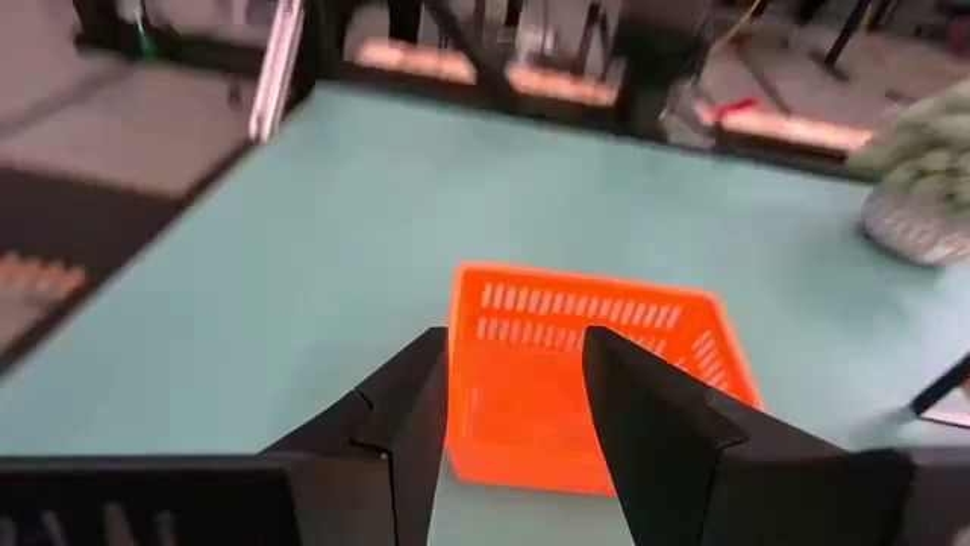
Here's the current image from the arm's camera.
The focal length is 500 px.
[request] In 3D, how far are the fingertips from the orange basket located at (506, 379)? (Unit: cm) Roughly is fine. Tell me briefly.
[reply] 18 cm, roughly.
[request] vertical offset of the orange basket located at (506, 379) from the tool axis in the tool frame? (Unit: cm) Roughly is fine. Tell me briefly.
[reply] Move 11 cm down.
